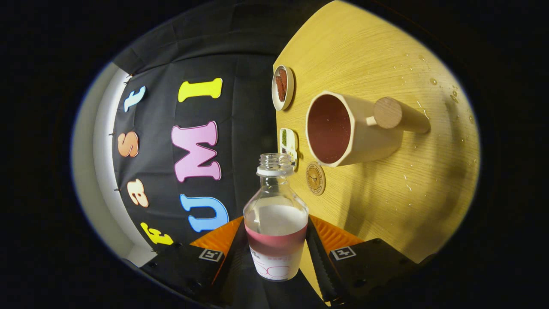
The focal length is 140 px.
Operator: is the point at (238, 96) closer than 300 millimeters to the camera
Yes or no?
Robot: no
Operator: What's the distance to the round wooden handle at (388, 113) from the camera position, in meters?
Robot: 0.048 meters
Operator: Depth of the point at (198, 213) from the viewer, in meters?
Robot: 0.688 meters
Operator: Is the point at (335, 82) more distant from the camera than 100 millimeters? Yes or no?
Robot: yes
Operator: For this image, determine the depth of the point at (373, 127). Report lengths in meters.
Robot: 0.077 meters
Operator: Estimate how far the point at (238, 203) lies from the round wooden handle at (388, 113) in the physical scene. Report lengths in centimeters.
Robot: 80.0 centimeters
